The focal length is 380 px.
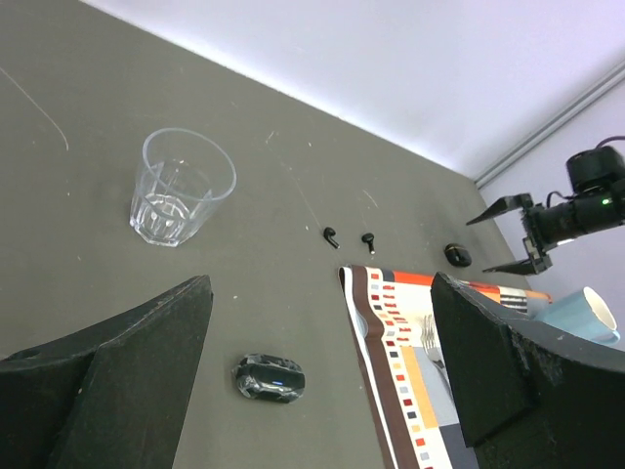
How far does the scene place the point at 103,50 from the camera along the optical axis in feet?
1.586

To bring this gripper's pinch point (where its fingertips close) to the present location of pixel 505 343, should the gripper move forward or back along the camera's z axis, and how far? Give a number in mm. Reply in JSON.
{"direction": "back", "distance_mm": 61}

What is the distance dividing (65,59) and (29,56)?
35 millimetres

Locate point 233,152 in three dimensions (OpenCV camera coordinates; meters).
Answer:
(-0.113, -0.111, 0.514)

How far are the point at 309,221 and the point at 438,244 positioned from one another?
293 mm

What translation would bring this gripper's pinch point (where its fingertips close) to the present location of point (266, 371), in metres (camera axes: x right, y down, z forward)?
(-0.046, 0.101, 0.185)

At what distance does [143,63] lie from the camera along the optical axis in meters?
0.512

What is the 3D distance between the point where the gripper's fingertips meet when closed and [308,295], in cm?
30.3

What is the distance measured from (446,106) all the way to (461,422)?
81.2 centimetres

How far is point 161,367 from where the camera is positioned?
0.106m

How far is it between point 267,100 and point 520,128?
0.641 m

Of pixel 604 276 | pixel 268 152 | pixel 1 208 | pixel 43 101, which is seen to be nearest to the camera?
pixel 1 208

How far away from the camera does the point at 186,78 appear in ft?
1.797

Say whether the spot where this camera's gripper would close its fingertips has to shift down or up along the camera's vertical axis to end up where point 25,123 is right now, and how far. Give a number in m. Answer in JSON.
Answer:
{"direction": "up", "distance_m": 0.127}

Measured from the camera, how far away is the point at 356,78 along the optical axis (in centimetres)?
72.6

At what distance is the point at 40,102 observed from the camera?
38.8cm

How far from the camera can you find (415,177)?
805 millimetres

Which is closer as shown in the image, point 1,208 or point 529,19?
point 1,208

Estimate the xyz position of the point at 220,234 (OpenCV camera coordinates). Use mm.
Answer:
(-108, 0, 425)

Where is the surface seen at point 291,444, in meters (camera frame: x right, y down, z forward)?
(-0.023, 0.187, 0.338)

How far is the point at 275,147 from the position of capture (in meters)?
0.577

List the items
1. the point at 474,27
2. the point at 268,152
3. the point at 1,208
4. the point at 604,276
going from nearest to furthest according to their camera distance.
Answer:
the point at 1,208 → the point at 268,152 → the point at 474,27 → the point at 604,276

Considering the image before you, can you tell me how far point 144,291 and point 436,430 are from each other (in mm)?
357

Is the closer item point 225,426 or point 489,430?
point 489,430

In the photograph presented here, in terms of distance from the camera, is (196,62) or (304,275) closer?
(304,275)

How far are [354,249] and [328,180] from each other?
0.129 meters

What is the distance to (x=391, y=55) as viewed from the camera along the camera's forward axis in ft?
2.293
